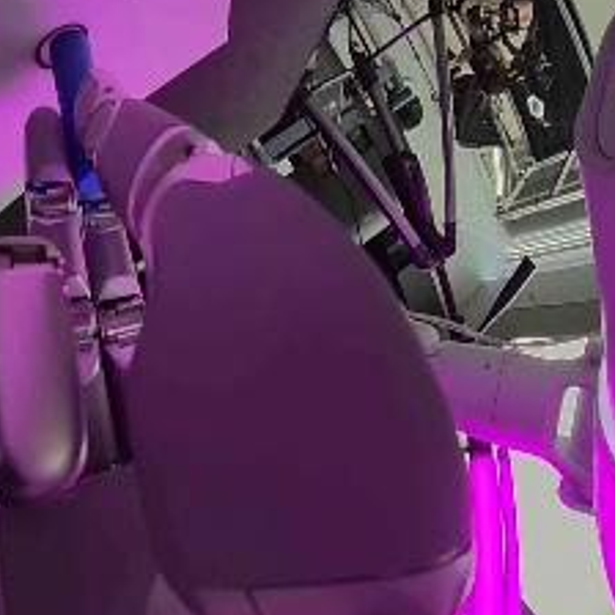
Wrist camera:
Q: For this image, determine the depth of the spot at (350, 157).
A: 61.4 cm
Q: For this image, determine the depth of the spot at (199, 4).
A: 15.0 cm
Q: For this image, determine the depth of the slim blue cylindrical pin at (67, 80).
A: 9.4 cm
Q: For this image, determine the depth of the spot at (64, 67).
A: 9.3 cm
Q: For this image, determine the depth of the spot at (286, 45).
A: 29.8 cm
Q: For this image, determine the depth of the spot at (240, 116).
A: 41.2 cm
